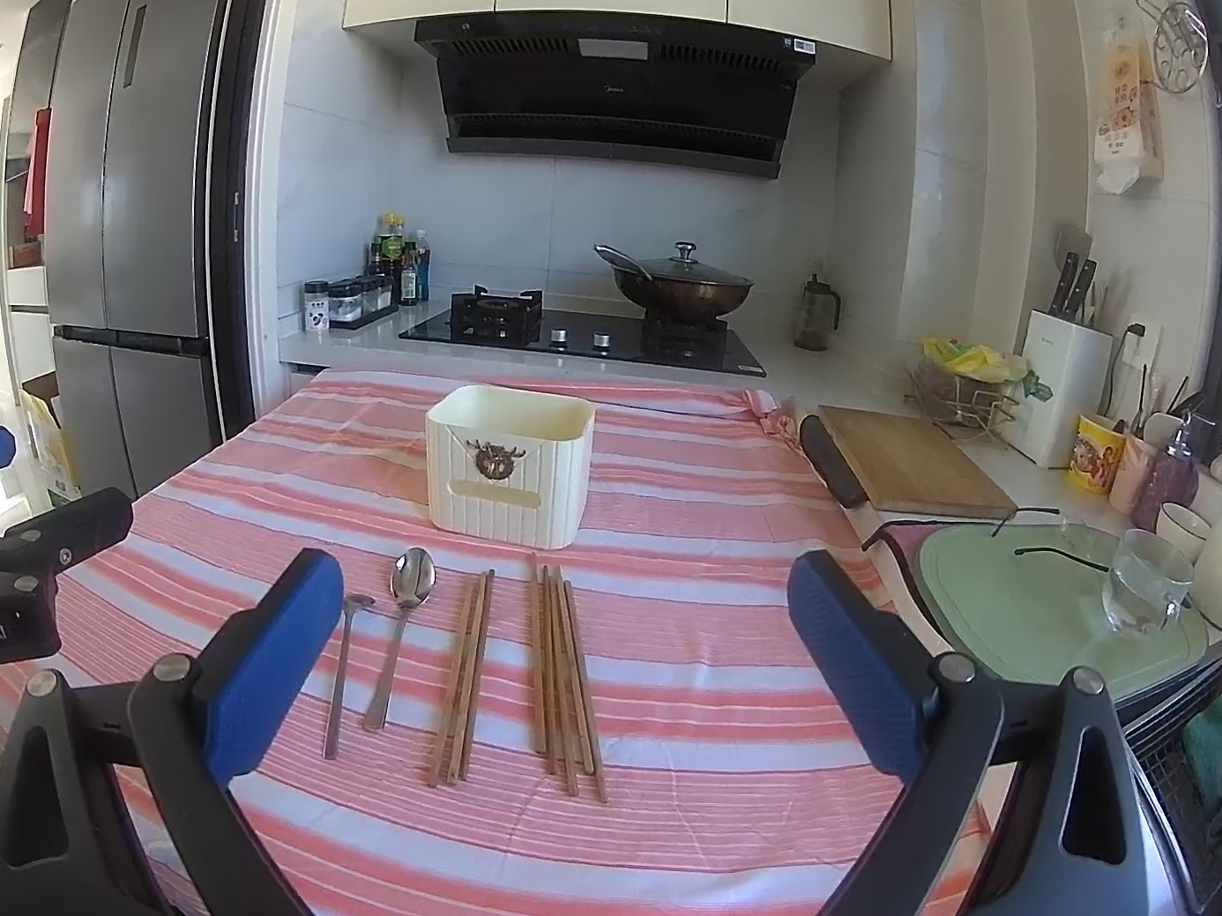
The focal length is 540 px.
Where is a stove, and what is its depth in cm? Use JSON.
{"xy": [476, 320], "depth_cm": 120.2}
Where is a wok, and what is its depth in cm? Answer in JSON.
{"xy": [682, 288], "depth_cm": 106.1}
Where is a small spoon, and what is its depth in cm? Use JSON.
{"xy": [413, 575], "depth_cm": 45.4}
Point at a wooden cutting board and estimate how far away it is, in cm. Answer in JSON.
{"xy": [907, 464], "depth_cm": 59.4}
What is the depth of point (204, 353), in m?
1.007
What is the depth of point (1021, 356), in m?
0.709
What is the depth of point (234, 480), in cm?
58.7
